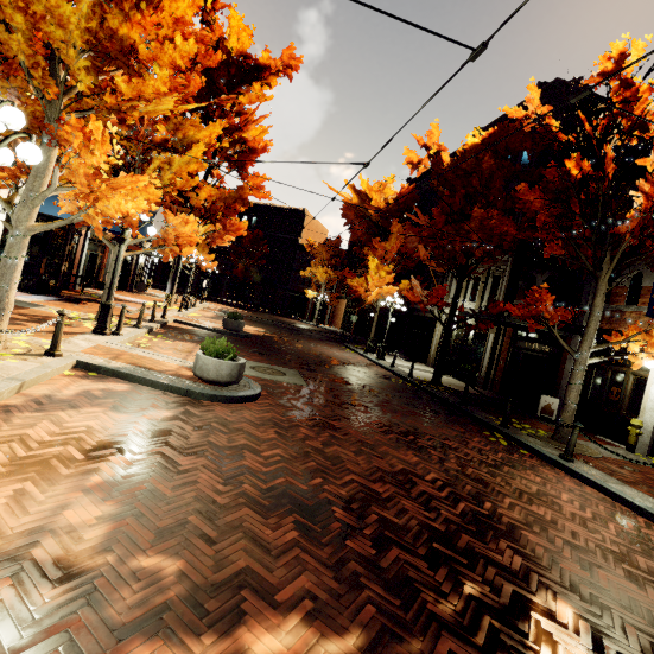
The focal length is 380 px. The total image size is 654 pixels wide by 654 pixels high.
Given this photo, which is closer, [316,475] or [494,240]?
[316,475]

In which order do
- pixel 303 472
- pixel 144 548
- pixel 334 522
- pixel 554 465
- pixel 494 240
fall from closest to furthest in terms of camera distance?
pixel 144 548 < pixel 334 522 < pixel 303 472 < pixel 554 465 < pixel 494 240

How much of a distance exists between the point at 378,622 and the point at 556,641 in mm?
1511

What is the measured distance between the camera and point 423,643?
2.81 metres

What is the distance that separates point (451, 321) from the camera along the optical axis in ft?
49.9

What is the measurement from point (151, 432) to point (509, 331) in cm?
1647

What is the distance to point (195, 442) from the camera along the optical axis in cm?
515

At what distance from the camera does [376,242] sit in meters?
21.6

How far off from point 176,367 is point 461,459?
243 inches

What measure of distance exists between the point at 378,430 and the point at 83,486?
5.39 m

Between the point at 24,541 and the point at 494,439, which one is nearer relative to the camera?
the point at 24,541

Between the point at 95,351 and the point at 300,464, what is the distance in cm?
556

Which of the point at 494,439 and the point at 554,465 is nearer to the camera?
the point at 554,465

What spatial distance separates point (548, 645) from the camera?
3122 millimetres

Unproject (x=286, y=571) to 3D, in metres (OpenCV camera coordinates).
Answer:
(-0.33, 1.98, 3.18)

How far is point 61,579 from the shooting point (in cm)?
256

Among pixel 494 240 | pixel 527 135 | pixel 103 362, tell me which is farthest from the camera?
pixel 494 240

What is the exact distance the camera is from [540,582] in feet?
12.9

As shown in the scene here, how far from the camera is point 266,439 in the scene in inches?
231

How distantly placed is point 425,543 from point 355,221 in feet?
68.4

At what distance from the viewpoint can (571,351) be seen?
10303mm

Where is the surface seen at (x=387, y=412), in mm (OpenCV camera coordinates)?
(1486, 2096, 9547)

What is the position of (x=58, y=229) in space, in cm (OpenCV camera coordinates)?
(-1063, -387, 1462)
